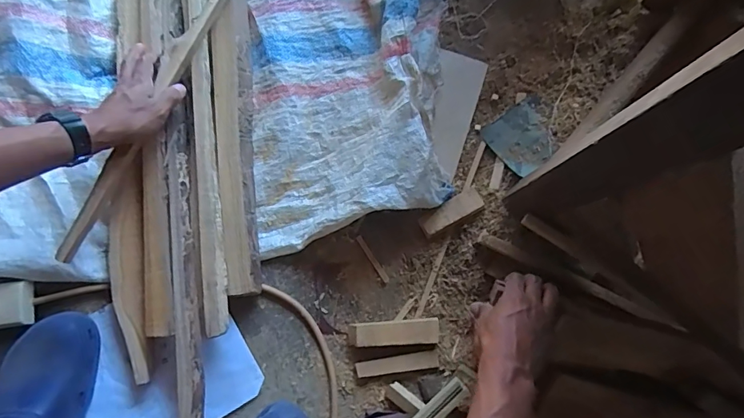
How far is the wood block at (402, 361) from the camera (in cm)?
60.4
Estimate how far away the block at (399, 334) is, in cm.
60.8
